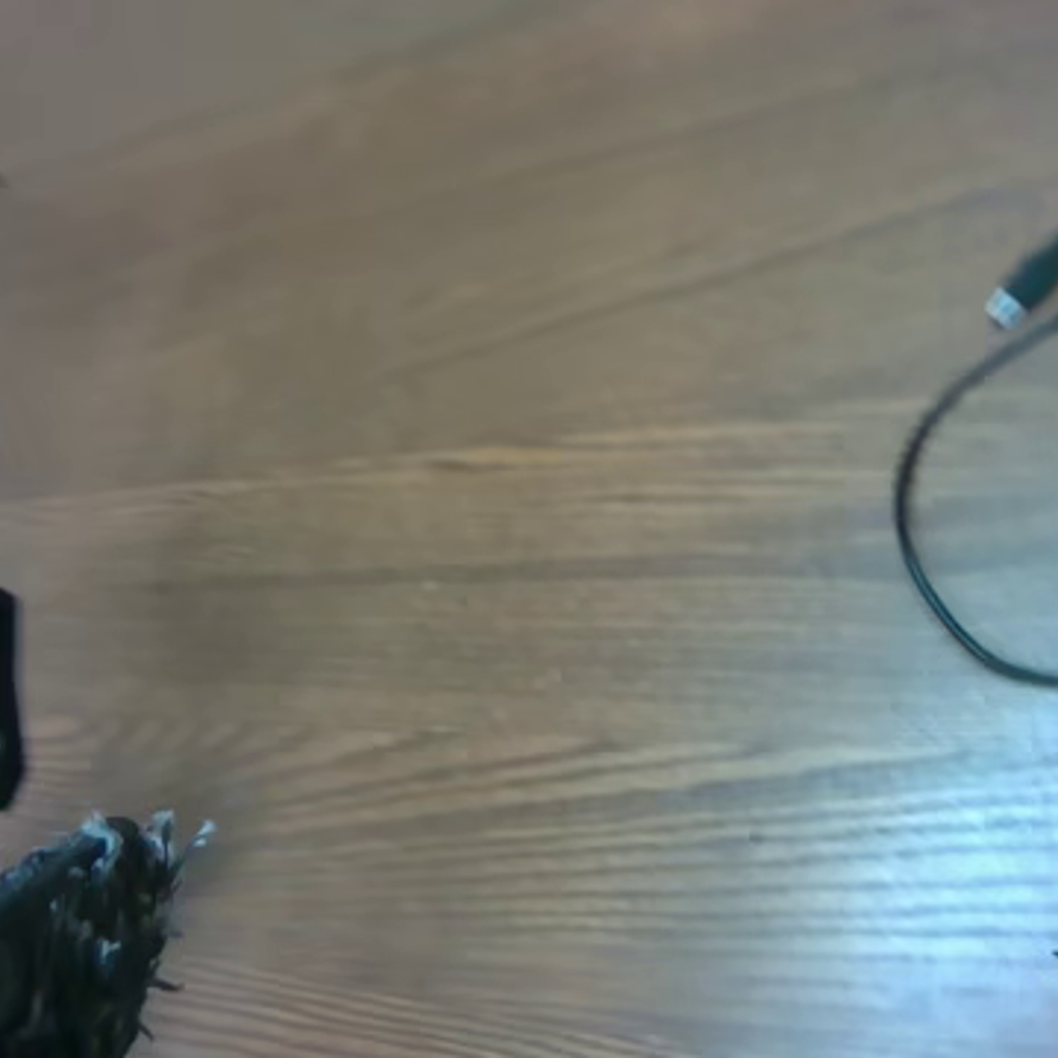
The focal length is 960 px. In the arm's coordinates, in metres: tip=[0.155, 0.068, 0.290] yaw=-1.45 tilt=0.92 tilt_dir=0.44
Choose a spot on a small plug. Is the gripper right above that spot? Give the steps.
Small plug: pixel (1030, 283)
Spot straight below the gripper: (962, 937)
Gap right in the image ≈ 0.064 m
Gap up in the image ≈ 0.279 m
Image right, in the arm's axes = (cos(yaw), sin(yaw)) = (cos(-1.45), sin(-1.45)) = (0.121, -0.993)
Image up, in the arm's axes = (-sin(yaw), cos(yaw)) = (0.993, 0.121)
Move = gap right × image right + gap up × image up = 0.064 × (0.121, -0.993) + 0.279 × (0.993, 0.121) = (0.285, -0.030) m
Goal = tip + move = (0.155, 0.068) + (0.285, -0.030) = (0.440, 0.038) m
Distance to move = √(0.285² + (-0.030)²) = 0.287 m
Lined up (within 0.02 m)? 0.287 ≥ 0.02, so no
